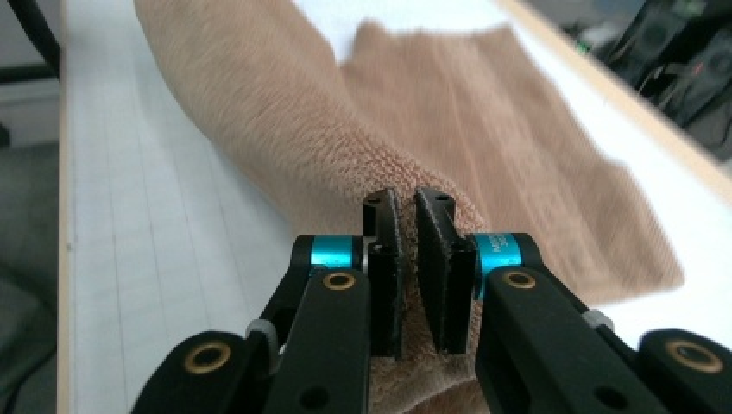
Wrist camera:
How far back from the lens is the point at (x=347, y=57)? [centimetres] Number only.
39.5

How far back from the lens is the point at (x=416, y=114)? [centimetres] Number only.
34.3

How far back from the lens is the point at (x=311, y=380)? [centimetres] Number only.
5.0

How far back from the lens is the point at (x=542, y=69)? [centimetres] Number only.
41.7

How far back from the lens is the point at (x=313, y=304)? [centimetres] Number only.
6.6

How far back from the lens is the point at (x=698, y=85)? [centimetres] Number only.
132.3

